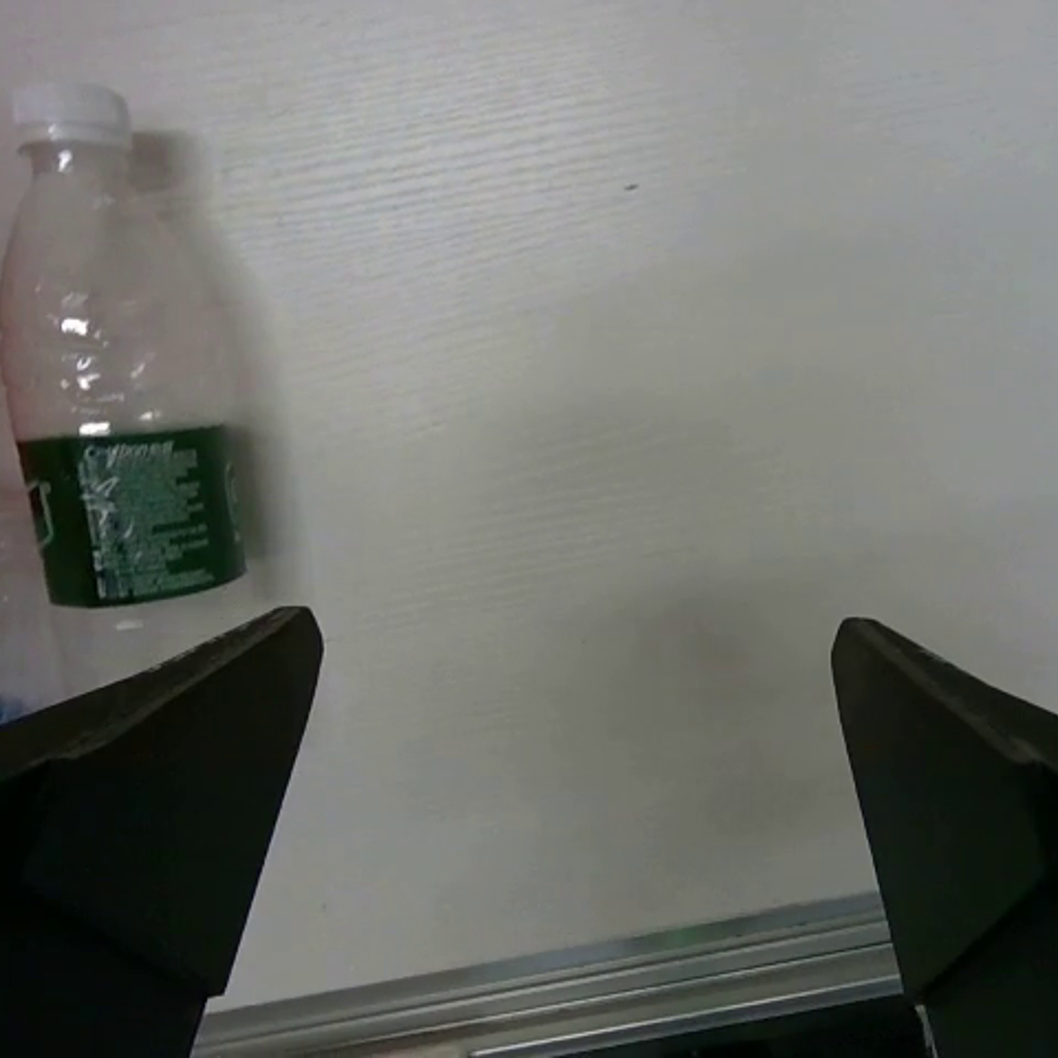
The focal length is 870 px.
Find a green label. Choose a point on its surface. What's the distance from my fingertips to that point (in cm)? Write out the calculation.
Where the fingertips would meet: at (572, 638), depth ≈ 14.9 cm
Green label: at (135, 508), depth ≈ 27.0 cm
Forward = object depth − fingertip depth = 27.0 − 14.9 = 12.1 cm
Right of the fingertips ≈ -14.3 cm
Down from the fingertips ≈ -2.7 cm
Total distance = √(forward² + right² + down²) = √(12.1² + (-14.3)² + (-2.7)²) = 18.9 cm
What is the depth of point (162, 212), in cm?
30.7
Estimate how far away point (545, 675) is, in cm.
34.6
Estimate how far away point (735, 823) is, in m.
0.361
